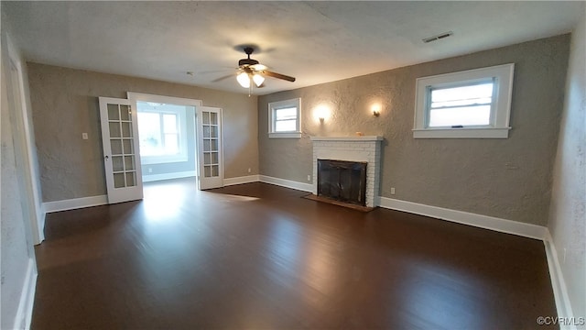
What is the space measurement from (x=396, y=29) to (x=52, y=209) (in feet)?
19.5

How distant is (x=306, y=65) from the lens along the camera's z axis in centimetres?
420

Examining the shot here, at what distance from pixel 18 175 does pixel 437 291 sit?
12.7ft

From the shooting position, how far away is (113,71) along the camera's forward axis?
4684mm

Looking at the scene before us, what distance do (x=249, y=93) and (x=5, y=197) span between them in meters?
5.17

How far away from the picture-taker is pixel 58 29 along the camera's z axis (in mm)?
2785

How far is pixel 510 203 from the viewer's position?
3.41m

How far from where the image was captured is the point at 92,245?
9.95 feet

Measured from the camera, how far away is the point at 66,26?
2.70 metres

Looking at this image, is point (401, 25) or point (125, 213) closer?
point (401, 25)

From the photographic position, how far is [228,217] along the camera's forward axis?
4078 mm

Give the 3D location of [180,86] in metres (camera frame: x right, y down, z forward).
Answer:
(-2.54, -1.77, 5.72)

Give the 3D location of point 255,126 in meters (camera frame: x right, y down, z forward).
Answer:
(-1.06, -1.09, 7.24)

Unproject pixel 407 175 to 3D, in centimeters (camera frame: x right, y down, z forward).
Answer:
(200, 18, 441)

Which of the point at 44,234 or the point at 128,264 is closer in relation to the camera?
the point at 128,264

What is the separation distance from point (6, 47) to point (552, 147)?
593cm

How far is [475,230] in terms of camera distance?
3.54 metres

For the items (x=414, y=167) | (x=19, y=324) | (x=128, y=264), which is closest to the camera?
(x=19, y=324)

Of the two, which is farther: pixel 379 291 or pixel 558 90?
pixel 558 90

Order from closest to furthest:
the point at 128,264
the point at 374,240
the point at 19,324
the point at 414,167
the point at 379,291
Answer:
the point at 19,324
the point at 379,291
the point at 128,264
the point at 374,240
the point at 414,167

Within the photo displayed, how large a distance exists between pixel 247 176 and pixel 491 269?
226 inches

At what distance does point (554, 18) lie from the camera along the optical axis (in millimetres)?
2539

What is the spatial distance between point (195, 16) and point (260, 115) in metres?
4.70
